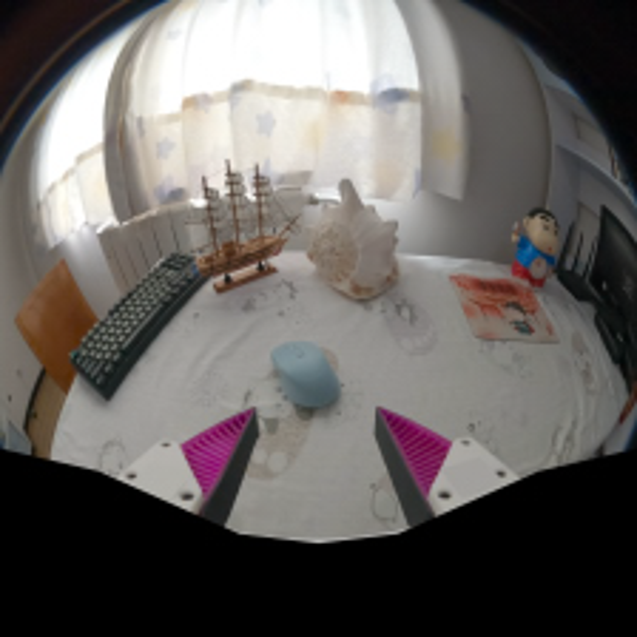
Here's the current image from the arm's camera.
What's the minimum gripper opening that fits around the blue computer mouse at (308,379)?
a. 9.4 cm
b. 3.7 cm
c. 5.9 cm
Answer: c
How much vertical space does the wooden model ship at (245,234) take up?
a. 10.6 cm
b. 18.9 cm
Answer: b
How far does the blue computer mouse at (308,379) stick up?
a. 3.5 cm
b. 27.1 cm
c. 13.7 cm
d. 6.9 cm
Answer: a
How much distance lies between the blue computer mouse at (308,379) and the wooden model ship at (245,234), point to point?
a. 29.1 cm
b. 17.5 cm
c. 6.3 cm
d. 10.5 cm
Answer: a
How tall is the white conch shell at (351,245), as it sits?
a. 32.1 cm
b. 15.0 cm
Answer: b
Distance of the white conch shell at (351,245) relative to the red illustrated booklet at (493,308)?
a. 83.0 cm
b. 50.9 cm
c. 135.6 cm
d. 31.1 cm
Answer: d
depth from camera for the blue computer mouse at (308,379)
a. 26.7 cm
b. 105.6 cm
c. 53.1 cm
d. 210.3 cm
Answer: a
